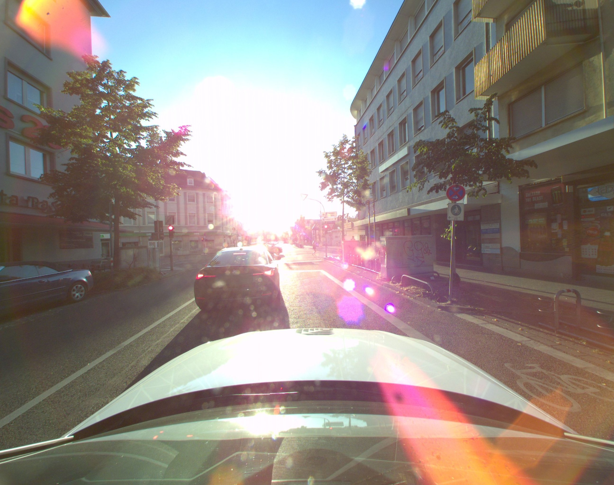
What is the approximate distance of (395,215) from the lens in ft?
47.5

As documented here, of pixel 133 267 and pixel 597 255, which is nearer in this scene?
pixel 597 255

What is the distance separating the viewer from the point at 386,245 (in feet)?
29.0

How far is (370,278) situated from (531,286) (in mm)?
4724

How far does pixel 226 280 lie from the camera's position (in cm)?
468

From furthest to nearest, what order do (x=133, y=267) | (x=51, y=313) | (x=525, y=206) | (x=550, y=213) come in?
1. (x=133, y=267)
2. (x=525, y=206)
3. (x=550, y=213)
4. (x=51, y=313)

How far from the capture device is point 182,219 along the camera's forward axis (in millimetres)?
38344

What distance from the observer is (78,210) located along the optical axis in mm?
9427

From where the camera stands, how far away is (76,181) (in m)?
9.54

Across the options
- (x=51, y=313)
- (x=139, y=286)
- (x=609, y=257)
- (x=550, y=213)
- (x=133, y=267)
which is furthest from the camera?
(x=133, y=267)

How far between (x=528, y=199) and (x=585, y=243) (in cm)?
221

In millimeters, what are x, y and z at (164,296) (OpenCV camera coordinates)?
(-4569, 1692, 7123)

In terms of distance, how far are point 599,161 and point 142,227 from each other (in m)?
44.8

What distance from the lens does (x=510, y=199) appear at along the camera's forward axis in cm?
897

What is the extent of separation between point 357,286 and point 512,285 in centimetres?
448

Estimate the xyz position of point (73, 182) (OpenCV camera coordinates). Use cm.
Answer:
(-980, -239, 946)

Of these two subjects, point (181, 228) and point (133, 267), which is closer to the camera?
point (133, 267)

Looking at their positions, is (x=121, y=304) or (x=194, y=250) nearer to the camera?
(x=121, y=304)

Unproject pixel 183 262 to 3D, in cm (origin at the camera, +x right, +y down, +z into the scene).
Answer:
(-1276, 205, 2291)

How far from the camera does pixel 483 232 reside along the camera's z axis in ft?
33.3

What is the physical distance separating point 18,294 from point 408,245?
11343 millimetres

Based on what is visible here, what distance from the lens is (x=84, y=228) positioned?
10.6 m

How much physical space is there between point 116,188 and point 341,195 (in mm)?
12196
